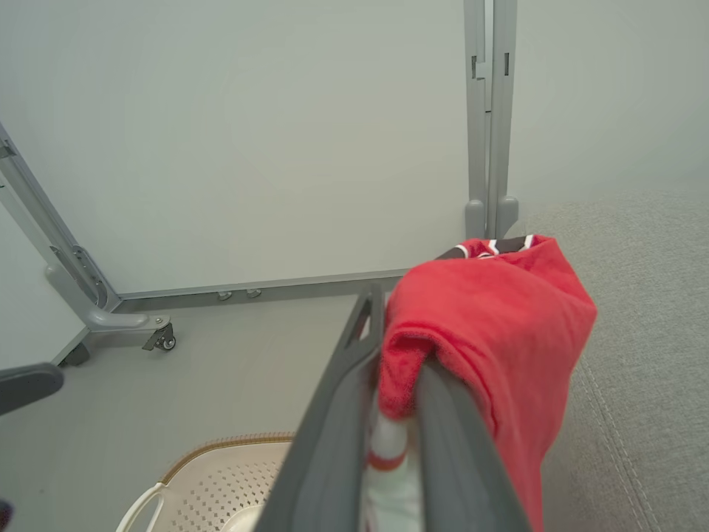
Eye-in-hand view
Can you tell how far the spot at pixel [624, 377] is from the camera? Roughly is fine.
247 millimetres

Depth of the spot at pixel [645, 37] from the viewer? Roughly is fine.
544 millimetres

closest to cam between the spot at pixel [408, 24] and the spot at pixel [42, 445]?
the spot at pixel [408, 24]

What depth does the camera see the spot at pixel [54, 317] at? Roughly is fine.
837 millimetres

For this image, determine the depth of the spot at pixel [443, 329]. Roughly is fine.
79 millimetres

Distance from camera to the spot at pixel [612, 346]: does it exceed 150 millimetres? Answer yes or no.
yes

